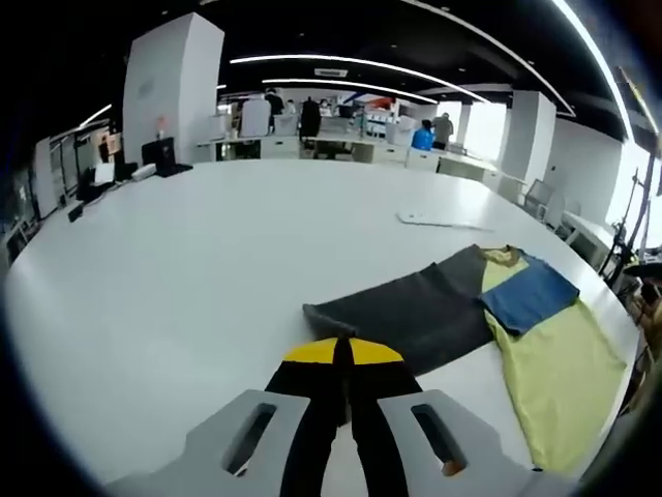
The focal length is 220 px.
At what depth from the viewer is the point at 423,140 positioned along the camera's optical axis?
2.289 metres

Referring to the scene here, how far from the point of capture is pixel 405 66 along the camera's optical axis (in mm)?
3679

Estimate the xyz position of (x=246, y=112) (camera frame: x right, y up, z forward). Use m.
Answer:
(-0.974, 1.397, 1.813)

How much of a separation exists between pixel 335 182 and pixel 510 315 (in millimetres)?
583

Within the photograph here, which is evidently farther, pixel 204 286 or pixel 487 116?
pixel 487 116

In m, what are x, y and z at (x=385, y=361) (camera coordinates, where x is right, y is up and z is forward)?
(0.019, -0.048, 0.083)

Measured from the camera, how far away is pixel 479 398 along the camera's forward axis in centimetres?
14.1

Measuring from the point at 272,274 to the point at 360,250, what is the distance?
0.143 metres

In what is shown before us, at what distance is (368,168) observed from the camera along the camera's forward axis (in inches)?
35.72

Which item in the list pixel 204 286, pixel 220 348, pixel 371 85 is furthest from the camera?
pixel 371 85

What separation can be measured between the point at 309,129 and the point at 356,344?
233.2 centimetres

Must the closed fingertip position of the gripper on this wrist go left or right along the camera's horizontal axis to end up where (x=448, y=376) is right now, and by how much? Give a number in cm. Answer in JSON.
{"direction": "right", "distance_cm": 10.8}

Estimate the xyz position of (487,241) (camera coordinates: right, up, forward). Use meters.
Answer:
(0.338, 0.012, 0.423)

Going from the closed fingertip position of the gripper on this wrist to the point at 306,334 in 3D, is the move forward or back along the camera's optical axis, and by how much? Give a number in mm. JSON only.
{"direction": "forward", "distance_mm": 82}

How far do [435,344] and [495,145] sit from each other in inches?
219.12

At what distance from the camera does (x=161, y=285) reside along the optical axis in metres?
0.228

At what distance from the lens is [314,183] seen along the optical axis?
25.02 inches

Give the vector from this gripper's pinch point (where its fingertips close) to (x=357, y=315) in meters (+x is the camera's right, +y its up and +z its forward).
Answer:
(0.021, -0.023, 0.104)

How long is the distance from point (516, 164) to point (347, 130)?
10.627 feet

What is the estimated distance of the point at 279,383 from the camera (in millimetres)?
67

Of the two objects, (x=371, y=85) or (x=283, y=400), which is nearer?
(x=283, y=400)

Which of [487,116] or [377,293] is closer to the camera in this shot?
[377,293]

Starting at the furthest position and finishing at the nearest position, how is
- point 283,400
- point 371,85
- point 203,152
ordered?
point 371,85, point 203,152, point 283,400

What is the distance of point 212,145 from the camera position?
6.746 feet

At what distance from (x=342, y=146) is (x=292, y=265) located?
3.268 metres

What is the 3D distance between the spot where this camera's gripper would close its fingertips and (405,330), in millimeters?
119

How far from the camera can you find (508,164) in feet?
10.220
